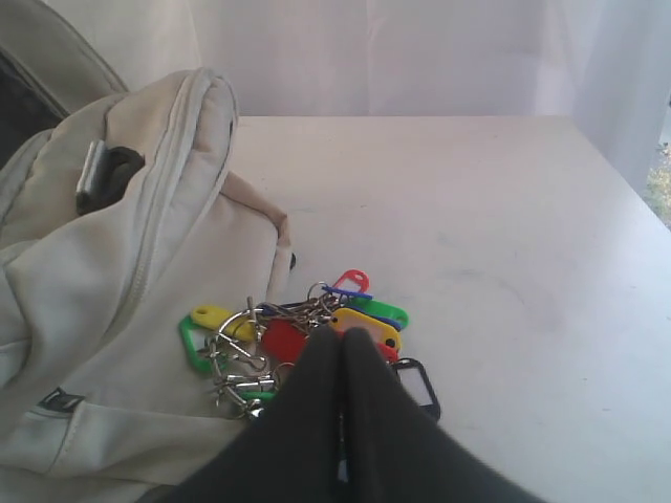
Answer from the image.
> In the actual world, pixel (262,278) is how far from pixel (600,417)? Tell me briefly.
Roughly 23.1 centimetres.
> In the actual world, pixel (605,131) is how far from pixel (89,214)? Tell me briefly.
Roughly 74.6 centimetres.
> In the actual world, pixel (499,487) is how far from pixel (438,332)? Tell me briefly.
Roughly 30.6 centimetres.
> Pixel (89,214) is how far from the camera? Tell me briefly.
Estimated at 20.5 centimetres.
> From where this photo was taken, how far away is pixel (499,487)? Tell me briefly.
Somewhere near 6.1 centimetres.
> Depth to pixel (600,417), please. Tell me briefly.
Roughly 29.9 centimetres from the viewpoint.
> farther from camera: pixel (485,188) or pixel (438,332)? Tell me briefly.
Pixel (485,188), I'd say.
